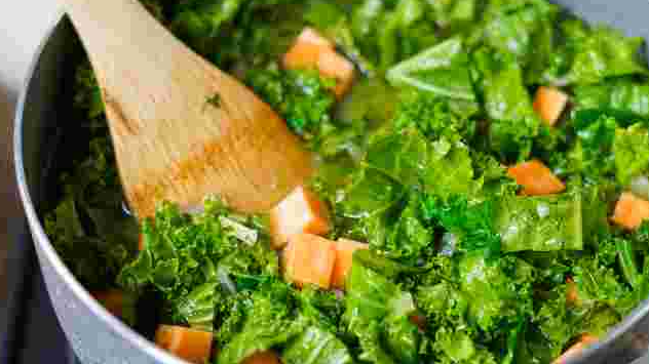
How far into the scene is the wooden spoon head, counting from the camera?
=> 479 mm.
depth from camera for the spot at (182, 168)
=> 476 mm.
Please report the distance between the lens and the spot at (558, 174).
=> 493 mm.
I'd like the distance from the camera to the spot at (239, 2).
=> 533 mm.
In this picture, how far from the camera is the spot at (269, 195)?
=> 485 mm.
